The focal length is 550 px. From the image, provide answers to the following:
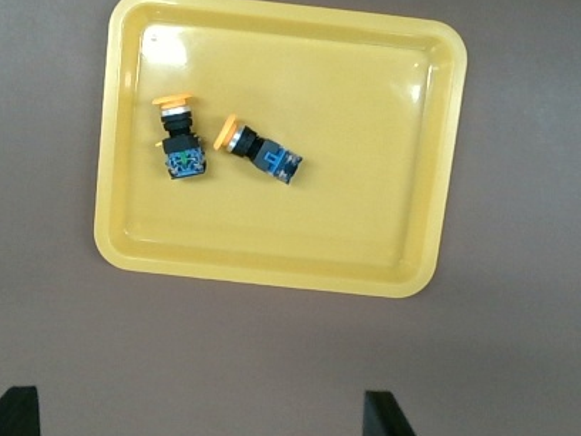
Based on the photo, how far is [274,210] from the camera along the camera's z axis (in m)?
0.56

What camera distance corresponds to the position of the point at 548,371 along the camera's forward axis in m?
0.61

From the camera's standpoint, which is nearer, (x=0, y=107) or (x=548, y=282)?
(x=0, y=107)

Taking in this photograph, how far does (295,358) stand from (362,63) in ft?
1.01

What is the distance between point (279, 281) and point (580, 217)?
0.31m

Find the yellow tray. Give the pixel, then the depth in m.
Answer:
[353, 143], 0.557 m

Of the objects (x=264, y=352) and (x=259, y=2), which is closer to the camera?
(x=259, y=2)

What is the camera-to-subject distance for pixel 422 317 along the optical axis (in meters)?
0.59

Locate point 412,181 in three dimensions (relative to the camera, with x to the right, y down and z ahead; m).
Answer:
(0.122, -0.037, 0.568)

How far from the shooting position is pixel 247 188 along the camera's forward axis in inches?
21.85

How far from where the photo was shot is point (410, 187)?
0.57 m

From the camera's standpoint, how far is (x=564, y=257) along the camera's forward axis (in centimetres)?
59.0

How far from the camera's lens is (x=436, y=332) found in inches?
23.28

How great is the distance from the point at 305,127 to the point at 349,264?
147mm

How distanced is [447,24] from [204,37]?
238mm

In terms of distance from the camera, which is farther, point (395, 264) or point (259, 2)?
point (395, 264)

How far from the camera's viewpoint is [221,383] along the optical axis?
58.1 cm

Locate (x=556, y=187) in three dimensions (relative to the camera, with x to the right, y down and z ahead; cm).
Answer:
(26.7, -3.1, 57.9)
